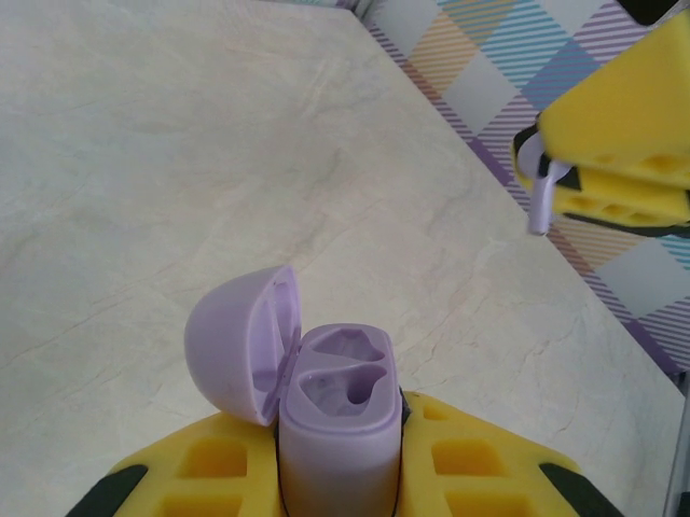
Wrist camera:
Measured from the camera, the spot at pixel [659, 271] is 557 millimeters away.
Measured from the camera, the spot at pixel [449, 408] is 78 millimeters away.
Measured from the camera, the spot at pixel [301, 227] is 359 millimeters away.
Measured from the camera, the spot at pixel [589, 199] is 149 millimeters away.
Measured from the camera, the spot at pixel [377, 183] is 445 millimeters away.
